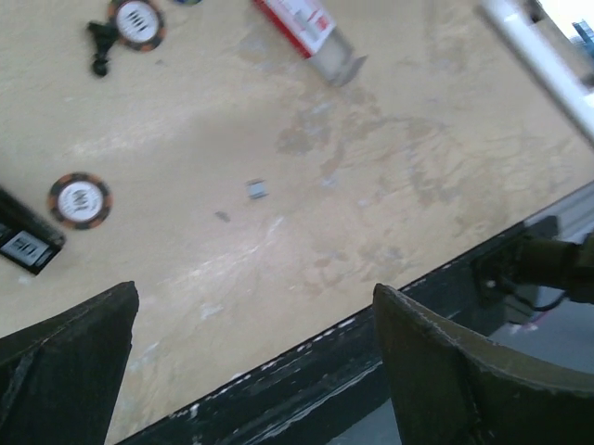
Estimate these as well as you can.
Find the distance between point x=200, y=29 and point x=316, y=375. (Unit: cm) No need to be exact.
about 32 cm
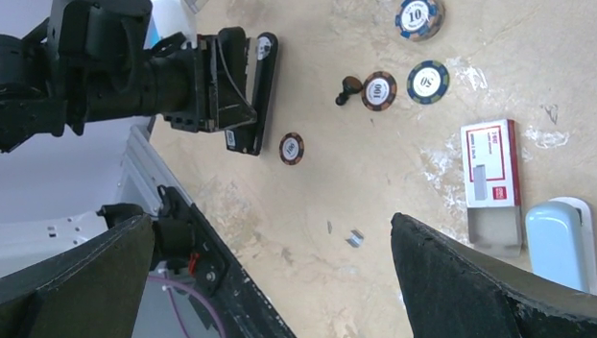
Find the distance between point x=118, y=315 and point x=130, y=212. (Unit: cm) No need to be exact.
about 48 cm
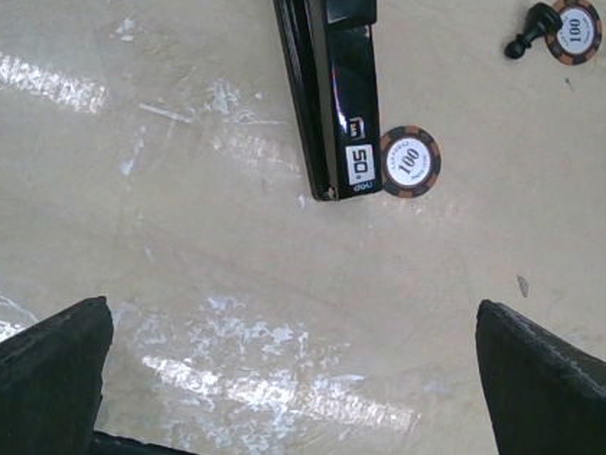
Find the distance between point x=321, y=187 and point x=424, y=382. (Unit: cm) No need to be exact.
about 13 cm
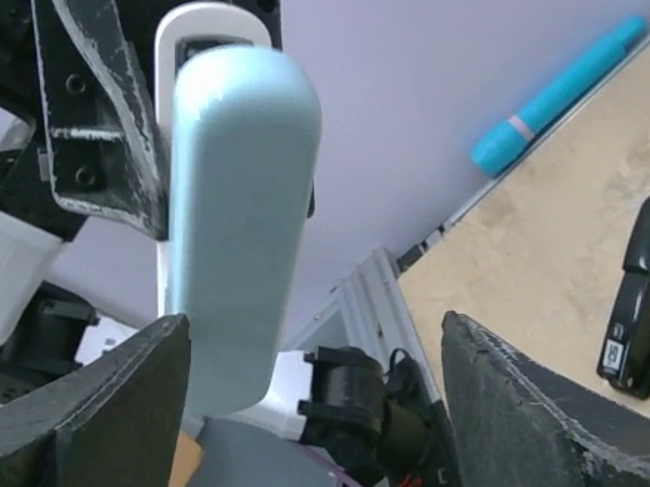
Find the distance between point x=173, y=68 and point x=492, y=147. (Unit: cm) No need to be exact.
about 64 cm
